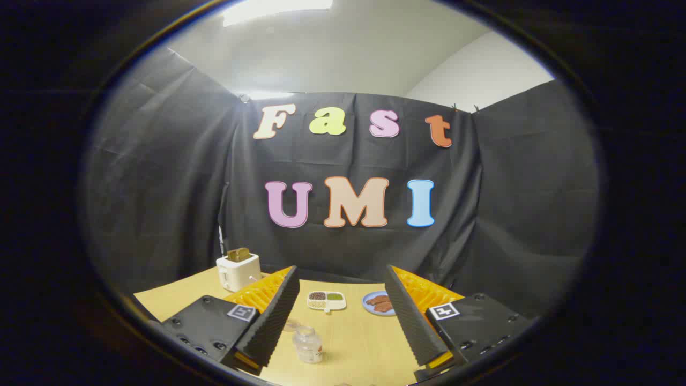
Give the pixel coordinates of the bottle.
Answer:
(307, 344)

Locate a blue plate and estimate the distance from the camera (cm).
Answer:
(370, 307), 56.0 cm

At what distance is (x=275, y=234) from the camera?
1003 mm

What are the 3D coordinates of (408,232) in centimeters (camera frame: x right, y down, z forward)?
(33.8, 20.7, 90.8)

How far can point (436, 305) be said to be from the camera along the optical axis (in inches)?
2.95

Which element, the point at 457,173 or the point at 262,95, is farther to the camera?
the point at 262,95

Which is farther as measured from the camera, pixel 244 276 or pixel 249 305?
pixel 244 276

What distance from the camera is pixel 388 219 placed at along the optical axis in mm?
934

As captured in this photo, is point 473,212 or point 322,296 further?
point 473,212

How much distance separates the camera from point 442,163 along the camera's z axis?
3.052 ft

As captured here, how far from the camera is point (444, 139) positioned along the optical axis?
952 millimetres

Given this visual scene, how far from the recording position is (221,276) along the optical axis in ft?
1.76

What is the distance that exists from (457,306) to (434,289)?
1.28 inches

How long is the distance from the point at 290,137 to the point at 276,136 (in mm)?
118

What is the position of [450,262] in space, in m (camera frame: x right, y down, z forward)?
(0.584, 0.404, 0.810)

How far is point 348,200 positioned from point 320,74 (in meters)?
1.27

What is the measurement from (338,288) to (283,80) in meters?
1.83

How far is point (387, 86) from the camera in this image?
1.22 meters

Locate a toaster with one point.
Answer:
[238,271]

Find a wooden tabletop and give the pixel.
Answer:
[364,335]

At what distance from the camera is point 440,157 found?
3.078ft
